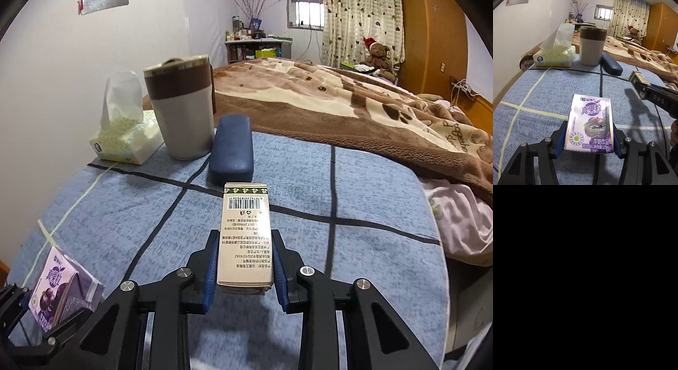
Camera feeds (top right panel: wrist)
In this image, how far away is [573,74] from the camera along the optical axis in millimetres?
238

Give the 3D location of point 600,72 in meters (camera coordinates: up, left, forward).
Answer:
(0.060, -0.045, 0.256)

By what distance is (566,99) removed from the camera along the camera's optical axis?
0.17 metres

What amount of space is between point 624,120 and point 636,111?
4.2 centimetres

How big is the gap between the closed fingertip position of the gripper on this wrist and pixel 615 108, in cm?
7.1

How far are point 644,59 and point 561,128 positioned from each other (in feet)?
2.97

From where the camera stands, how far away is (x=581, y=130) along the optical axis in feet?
0.27

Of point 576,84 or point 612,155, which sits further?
point 576,84

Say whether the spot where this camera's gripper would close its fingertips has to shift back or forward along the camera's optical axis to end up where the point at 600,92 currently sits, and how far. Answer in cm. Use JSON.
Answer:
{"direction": "forward", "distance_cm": 7.0}

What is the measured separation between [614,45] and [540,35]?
1258 millimetres

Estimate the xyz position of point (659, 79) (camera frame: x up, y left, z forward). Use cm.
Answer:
(7.5, -35.3, 30.6)

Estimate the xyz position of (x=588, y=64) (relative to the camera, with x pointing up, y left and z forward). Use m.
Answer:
(0.094, -0.010, 0.283)

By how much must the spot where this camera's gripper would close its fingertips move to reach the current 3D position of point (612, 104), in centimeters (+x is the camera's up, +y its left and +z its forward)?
(2.0, -5.2, 4.7)

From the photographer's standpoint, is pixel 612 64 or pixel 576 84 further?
pixel 612 64

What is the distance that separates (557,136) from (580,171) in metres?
0.07

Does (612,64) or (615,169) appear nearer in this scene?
(615,169)

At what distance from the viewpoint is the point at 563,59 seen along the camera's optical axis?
247mm

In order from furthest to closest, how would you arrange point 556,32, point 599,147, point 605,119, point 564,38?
point 564,38 → point 556,32 → point 605,119 → point 599,147

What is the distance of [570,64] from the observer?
0.878ft

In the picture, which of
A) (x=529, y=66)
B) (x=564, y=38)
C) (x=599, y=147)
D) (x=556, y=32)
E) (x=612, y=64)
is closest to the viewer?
(x=599, y=147)

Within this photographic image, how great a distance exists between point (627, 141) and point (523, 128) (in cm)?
16.1

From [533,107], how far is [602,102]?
13.5 centimetres

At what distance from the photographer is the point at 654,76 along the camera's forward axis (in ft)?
1.02

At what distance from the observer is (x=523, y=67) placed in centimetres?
54.0

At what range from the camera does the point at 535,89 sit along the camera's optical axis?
7.42 inches

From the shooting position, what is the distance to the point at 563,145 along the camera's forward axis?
7.8 centimetres

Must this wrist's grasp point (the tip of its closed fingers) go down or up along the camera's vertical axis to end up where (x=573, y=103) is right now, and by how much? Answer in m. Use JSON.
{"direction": "up", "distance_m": 0.033}
